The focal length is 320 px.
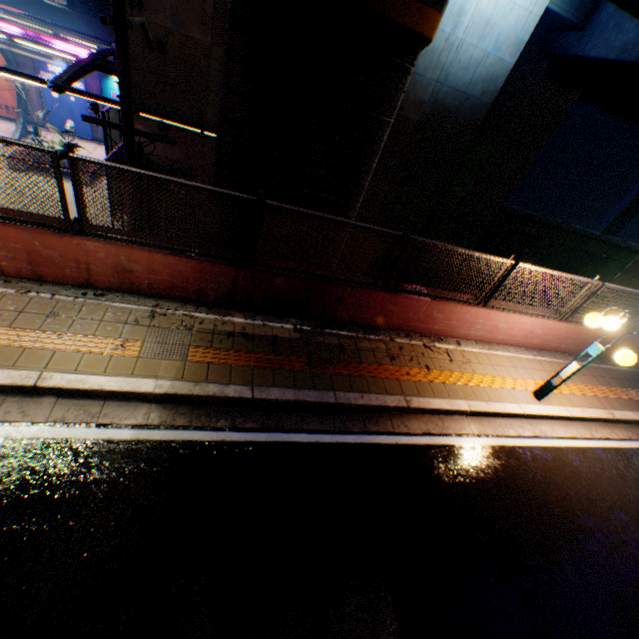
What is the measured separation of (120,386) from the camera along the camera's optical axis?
4.39 m

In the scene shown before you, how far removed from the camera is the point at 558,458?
620 cm

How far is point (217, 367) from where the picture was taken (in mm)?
5098

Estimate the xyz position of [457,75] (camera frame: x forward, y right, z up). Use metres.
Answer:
(13.54, 5.86, 10.34)

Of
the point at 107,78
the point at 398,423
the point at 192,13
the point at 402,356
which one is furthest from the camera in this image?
the point at 107,78

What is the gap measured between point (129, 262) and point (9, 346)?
1.92 meters

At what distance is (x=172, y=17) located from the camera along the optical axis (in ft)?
36.8

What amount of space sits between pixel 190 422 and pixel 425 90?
15950 millimetres

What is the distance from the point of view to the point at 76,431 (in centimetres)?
402

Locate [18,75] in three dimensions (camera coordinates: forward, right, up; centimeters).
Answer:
(1050, -989, 802)

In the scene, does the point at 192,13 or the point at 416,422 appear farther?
the point at 192,13

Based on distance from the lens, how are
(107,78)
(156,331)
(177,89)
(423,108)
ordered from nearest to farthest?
(156,331) < (177,89) < (423,108) < (107,78)

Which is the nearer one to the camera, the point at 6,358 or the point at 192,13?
the point at 6,358

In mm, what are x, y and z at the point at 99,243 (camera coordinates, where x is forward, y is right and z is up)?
(4930, -3397, 1179)

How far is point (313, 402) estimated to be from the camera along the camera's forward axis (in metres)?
5.21

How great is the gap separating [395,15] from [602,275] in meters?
30.6

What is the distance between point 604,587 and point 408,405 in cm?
359

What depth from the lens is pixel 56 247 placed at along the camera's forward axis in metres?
4.88

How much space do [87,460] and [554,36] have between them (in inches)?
874

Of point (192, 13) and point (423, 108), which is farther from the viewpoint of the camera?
point (423, 108)

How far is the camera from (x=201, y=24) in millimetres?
11438

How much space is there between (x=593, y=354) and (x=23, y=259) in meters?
9.97

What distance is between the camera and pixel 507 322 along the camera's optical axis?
7.60 m
